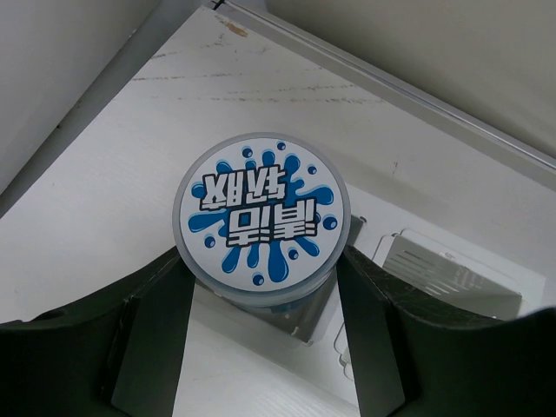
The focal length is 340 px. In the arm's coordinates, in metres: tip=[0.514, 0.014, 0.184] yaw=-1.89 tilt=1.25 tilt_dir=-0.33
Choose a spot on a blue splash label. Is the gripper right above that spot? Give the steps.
Blue splash label: pixel (261, 218)
Spot straight below the gripper: (267, 250)
Gap right in the picture ≈ -0.002 m
Gap up in the picture ≈ 0.002 m
Picture right, in the arm's axes = (cos(yaw), sin(yaw)) = (cos(-1.89), sin(-1.89)) = (-0.314, -0.949)
Picture up, in the arm's axes = (-sin(yaw), cos(yaw)) = (0.949, -0.314)
Move = gap right × picture right + gap up × picture up = -0.002 × (-0.314, -0.949) + 0.002 × (0.949, -0.314) = (0.003, 0.001) m
Goal = tip + move = (0.514, 0.014) + (0.003, 0.001) = (0.517, 0.015) m
Distance to move = √(0.003² + 0.001²) = 0.003 m
Lined up (within 0.02 m)? 0.003 < 0.02, so yes
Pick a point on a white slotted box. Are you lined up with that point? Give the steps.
White slotted box: pixel (439, 272)
Spot straight below the gripper: (267, 250)
Gap right in the picture ≈ 0.102 m
Gap up in the picture ≈ -0.001 m
Picture right, in the arm's axes = (cos(yaw), sin(yaw)) = (cos(-1.89), sin(-1.89)) = (-0.314, -0.949)
Picture up, in the arm's axes = (-sin(yaw), cos(yaw)) = (0.949, -0.314)
Move = gap right × picture right + gap up × picture up = 0.102 × (-0.314, -0.949) + (-0.001) × (0.949, -0.314) = (-0.033, -0.096) m
Goal = tip + move = (0.514, 0.014) + (-0.033, -0.096) = (0.481, -0.082) m
Distance to move = √((-0.033)² + (-0.096)²) = 0.102 m
Lined up (within 0.02 m)? 0.102 ≥ 0.02, so no
